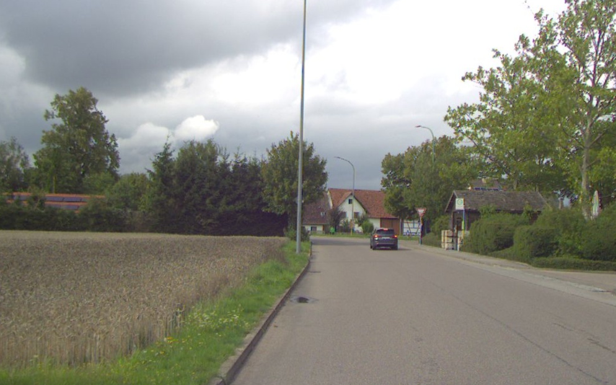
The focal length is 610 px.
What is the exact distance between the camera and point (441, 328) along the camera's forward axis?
9341mm

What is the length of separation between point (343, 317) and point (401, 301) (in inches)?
99.7

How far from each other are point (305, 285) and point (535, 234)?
14.1m

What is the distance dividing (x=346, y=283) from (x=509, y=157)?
32.0m

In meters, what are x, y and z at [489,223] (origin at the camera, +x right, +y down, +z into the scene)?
(9.04, 1.53, 31.18)

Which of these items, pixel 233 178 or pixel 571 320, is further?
pixel 233 178

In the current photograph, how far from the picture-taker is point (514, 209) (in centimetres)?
3168

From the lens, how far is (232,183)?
2284 inches

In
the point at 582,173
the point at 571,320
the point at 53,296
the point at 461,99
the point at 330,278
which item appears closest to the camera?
the point at 53,296

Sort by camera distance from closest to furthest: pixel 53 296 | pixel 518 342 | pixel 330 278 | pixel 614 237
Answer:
pixel 518 342
pixel 53 296
pixel 330 278
pixel 614 237

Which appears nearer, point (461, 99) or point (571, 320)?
point (571, 320)

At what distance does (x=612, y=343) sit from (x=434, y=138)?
62678 mm

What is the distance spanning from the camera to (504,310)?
1144 centimetres

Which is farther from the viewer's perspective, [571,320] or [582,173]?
[582,173]

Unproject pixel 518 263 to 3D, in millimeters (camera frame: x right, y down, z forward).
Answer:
(8656, 2824, 25660)

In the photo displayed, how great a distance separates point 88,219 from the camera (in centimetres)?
5542

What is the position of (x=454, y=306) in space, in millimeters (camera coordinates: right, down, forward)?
(2790, 2106, 11791)

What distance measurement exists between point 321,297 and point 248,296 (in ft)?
6.20

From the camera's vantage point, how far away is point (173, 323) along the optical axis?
934 cm

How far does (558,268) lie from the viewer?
2286 centimetres

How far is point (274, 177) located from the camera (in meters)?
53.9

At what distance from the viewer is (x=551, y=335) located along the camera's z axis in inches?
348

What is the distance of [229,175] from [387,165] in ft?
67.4
